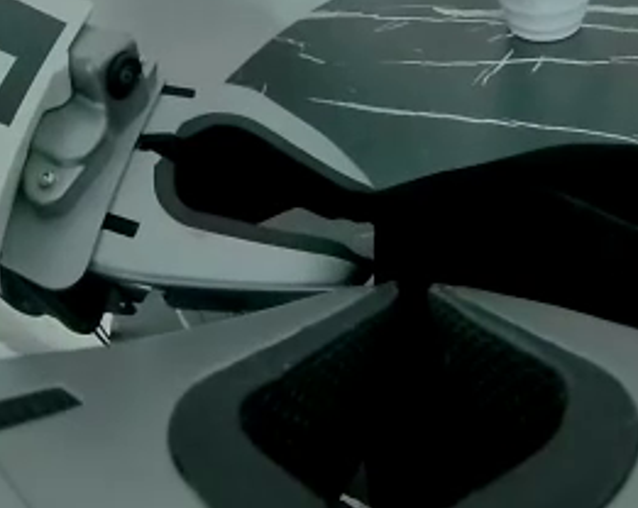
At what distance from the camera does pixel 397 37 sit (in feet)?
1.116

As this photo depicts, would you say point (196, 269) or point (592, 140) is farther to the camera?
point (592, 140)

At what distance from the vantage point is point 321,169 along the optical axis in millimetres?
164

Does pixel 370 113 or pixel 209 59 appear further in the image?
pixel 209 59

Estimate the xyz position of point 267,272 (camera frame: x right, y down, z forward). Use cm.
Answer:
(-1.8, 0.7, 13.7)

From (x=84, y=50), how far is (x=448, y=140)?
229mm

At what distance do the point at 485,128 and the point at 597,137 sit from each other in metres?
0.083

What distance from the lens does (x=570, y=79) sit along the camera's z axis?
8.80 inches

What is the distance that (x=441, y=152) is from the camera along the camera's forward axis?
0.821 ft

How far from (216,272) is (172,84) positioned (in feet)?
0.299

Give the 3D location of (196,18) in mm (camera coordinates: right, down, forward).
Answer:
(-184, -301, 439)

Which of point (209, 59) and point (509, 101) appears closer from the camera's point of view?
point (509, 101)

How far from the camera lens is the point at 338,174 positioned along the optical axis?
165 millimetres

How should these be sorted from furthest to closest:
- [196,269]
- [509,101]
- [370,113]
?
[370,113]
[509,101]
[196,269]

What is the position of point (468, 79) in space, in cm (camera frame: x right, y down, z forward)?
(12.4, -14.3, 27.0)

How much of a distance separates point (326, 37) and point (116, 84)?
1.141 ft

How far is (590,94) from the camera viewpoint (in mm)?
210

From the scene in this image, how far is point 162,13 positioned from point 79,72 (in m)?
0.415

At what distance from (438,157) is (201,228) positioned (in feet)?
0.589

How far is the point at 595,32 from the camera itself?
0.749ft

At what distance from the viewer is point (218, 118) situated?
15.8cm

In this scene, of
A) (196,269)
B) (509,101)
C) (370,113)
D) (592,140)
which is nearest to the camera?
(196,269)

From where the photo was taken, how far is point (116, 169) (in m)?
0.132
